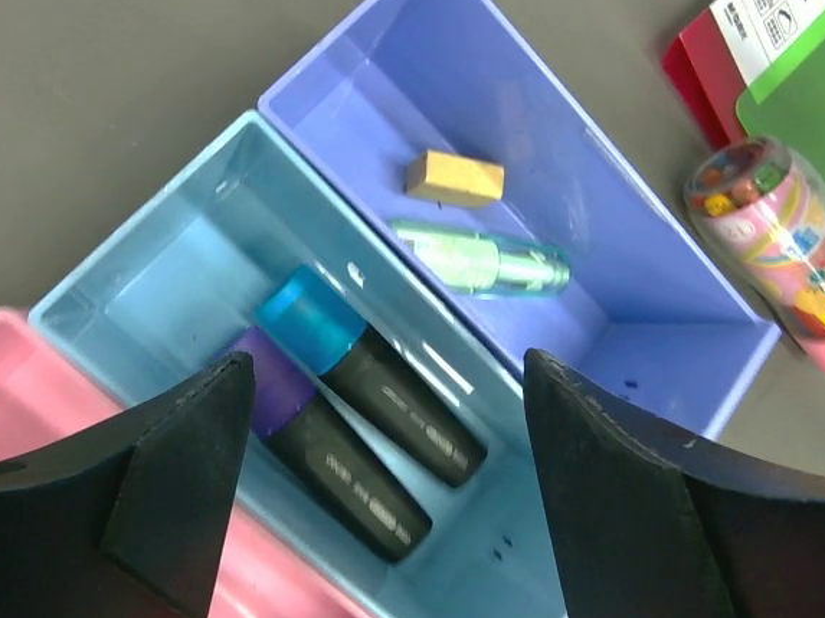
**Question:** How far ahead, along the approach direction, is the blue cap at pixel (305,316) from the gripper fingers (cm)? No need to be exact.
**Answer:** The blue cap at pixel (305,316): 4 centimetres.

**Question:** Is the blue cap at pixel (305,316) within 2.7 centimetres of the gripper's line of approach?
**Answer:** No.

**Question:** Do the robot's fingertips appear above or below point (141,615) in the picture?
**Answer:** In the picture, the robot's fingertips are above point (141,615).

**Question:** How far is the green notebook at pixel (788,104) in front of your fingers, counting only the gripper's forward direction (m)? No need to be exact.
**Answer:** 0.17 metres more.

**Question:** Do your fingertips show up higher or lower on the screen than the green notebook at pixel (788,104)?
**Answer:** The fingertips are lower in the image.

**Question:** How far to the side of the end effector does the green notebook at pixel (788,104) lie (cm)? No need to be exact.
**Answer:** 20 centimetres right, more or less.

